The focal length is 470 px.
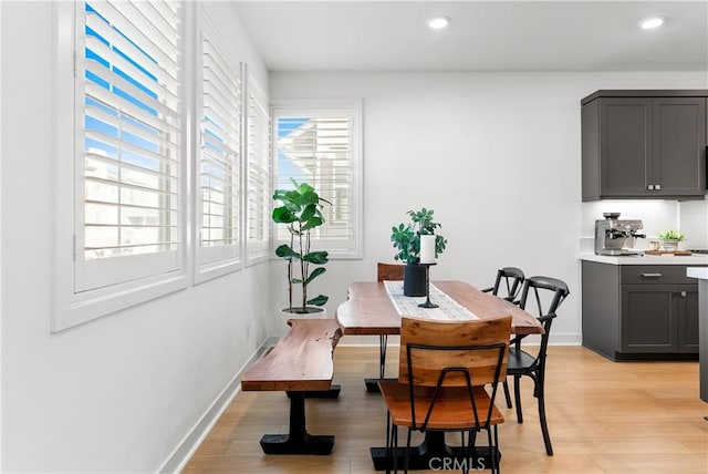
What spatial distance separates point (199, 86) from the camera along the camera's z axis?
8.38ft

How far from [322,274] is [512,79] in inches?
108

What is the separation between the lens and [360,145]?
15.5ft

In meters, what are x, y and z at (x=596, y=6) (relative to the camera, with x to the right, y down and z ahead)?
(1.73, -1.64, 3.34)

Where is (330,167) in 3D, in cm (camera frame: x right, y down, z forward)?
(-24, -70, 478)

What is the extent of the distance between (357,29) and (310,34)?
1.33ft

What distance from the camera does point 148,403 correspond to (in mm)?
1963

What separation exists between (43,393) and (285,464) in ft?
4.56

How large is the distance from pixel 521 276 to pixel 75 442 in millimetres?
2638

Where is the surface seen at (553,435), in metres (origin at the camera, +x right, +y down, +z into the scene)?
(1.15, 1.14, 2.70)

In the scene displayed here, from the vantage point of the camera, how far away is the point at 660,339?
4.14 meters

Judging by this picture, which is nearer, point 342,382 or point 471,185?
point 342,382

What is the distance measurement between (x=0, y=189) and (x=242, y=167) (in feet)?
8.26

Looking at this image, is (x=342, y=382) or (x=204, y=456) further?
(x=342, y=382)

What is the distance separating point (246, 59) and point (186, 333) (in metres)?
2.32

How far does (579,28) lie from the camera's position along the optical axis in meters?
3.71

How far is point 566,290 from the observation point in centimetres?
253

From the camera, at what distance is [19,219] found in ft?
3.96

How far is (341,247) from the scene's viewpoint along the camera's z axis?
478 centimetres

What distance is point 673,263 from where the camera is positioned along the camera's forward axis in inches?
162

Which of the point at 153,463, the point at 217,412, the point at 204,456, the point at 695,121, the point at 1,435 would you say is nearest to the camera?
the point at 1,435

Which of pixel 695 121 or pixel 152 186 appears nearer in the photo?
pixel 152 186

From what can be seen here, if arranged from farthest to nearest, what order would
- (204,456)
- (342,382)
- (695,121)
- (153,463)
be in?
(695,121) > (342,382) > (204,456) > (153,463)
